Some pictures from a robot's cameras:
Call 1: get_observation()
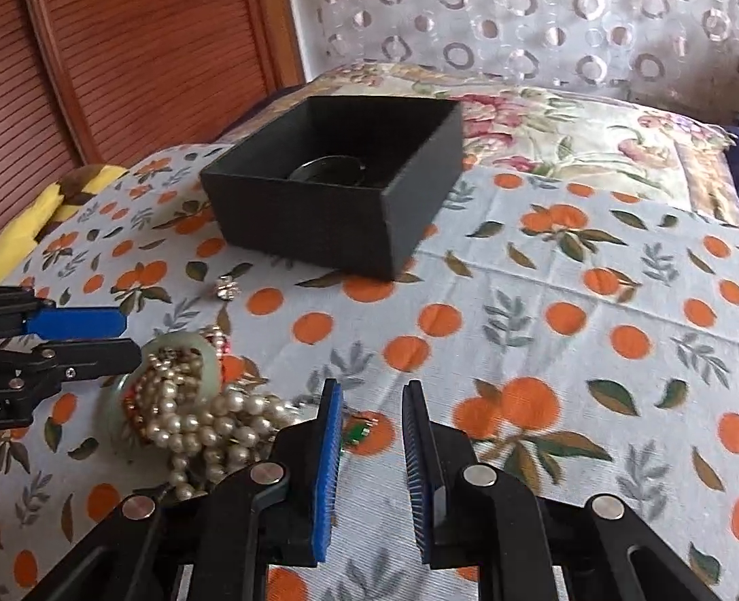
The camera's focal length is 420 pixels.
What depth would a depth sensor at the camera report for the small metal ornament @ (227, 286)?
about 9.1 inches
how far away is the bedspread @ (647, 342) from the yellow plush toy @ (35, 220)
about 28.5 inches
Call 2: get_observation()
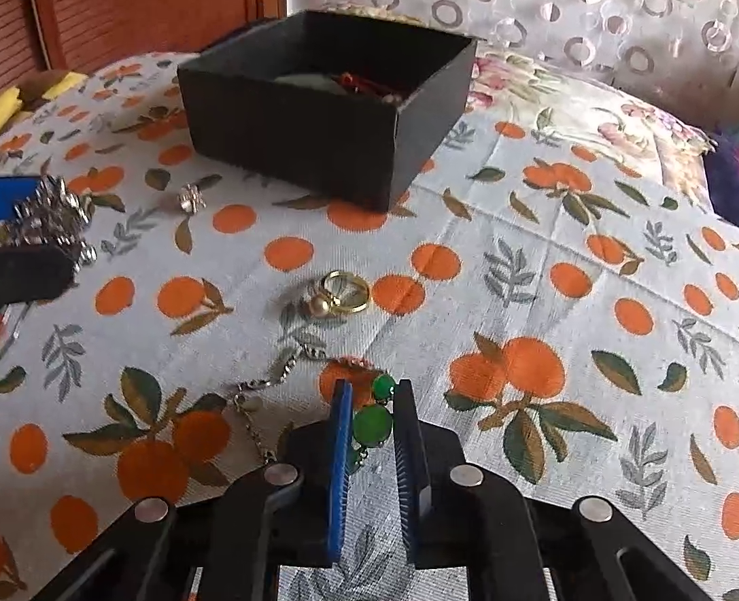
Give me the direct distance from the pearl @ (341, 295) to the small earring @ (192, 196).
about 3.7 inches
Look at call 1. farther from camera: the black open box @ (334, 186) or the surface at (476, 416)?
the black open box @ (334, 186)
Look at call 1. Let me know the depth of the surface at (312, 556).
about 2.7 inches
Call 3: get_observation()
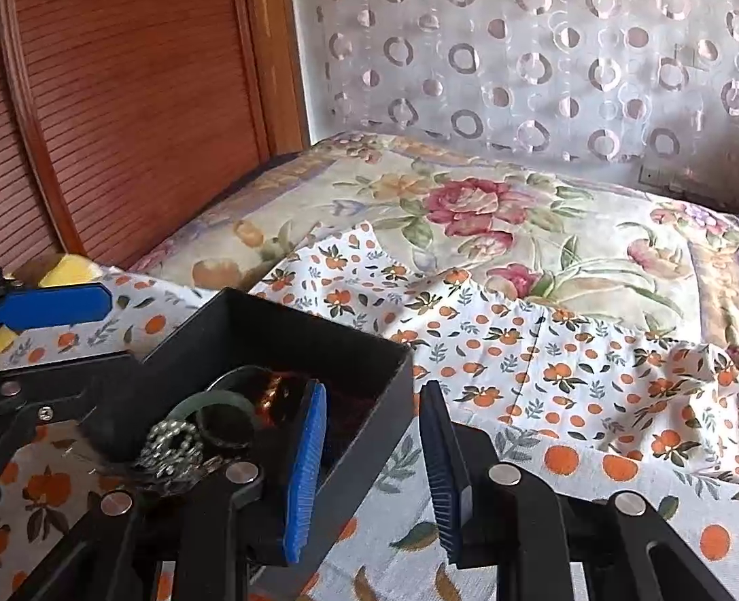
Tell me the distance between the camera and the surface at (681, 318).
about 24.1 inches
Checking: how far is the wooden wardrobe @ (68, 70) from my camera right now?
about 24.2 inches
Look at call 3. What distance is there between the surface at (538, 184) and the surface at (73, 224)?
about 45.8 inches
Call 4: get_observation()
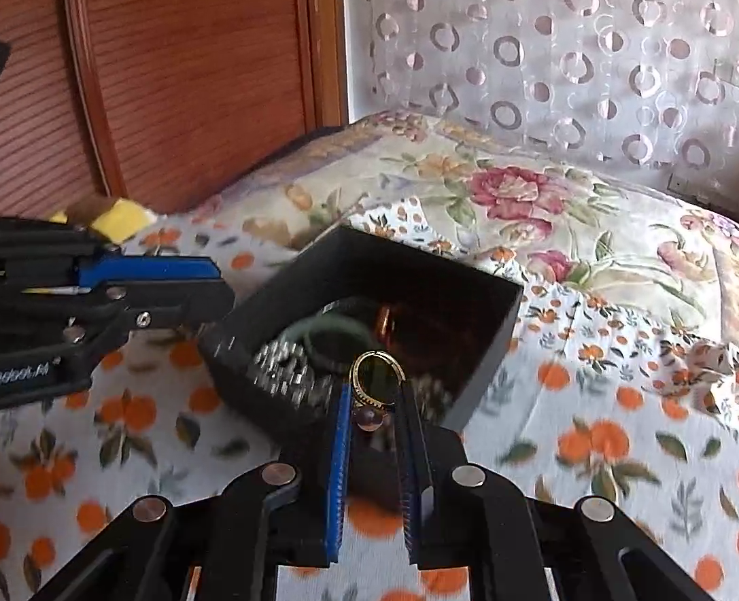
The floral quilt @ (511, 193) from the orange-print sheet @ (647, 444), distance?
about 35.0 inches
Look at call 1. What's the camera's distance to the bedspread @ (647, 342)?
about 6.7 inches
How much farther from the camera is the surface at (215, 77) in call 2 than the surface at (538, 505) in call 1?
4.0 inches
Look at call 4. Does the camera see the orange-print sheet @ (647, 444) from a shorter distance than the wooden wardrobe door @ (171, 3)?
yes
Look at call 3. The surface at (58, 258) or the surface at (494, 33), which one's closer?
the surface at (58, 258)
